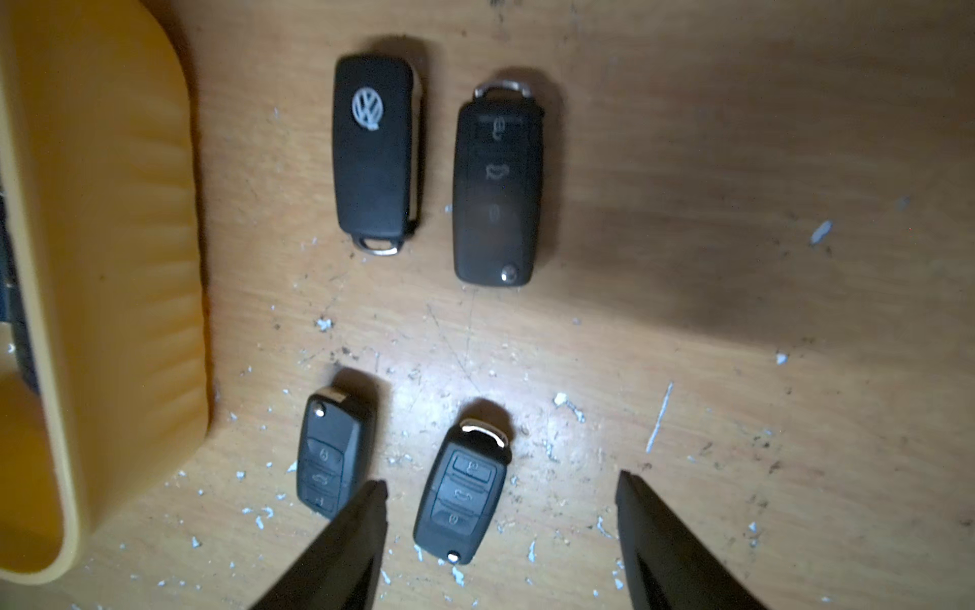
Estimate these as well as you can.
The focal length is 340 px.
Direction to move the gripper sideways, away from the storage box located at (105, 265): right.
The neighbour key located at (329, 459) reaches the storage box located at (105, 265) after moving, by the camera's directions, 0.069 m left, 0.082 m up and 0.032 m back.
